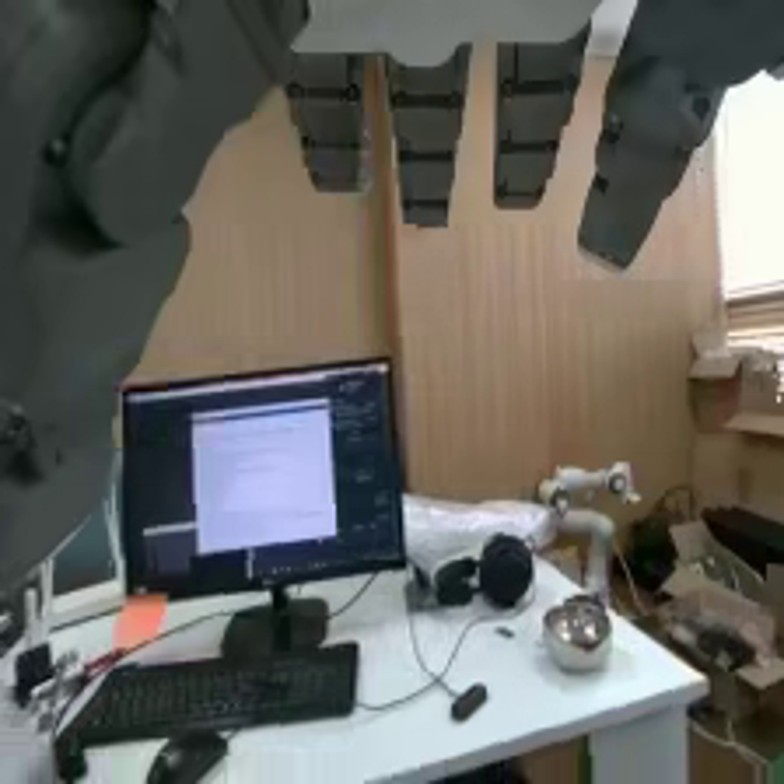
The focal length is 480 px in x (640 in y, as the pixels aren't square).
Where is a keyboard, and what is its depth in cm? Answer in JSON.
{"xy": [166, 701], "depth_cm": 74.9}
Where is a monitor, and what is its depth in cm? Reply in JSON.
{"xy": [288, 477], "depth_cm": 94.8}
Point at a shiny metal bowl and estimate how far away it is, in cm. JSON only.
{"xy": [579, 631], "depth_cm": 78.0}
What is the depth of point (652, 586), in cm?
267.5
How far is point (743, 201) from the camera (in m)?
2.913
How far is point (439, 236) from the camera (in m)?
2.564
